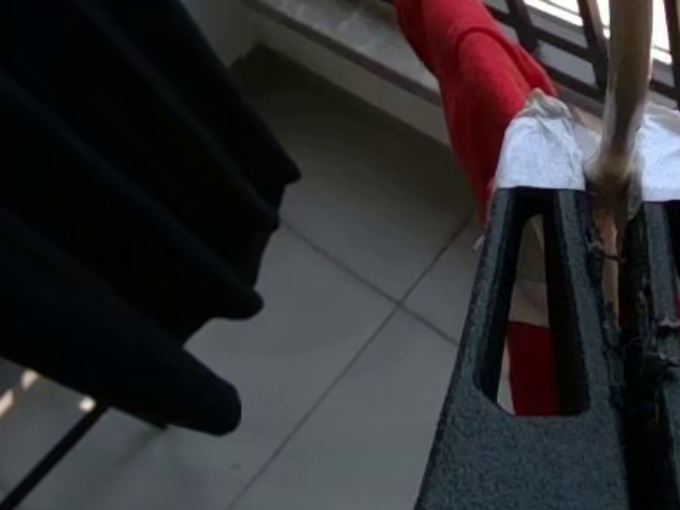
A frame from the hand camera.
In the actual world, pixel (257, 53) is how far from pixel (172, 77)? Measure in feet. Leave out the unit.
3.2
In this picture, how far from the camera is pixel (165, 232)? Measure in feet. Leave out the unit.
3.0
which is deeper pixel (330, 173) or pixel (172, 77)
pixel (330, 173)
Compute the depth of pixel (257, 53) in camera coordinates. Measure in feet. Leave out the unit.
6.1
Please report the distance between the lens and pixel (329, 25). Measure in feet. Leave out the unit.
4.7
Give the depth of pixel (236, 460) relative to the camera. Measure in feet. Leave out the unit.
4.7
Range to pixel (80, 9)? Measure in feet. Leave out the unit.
2.6
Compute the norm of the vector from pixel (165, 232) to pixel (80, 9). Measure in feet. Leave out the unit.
0.7
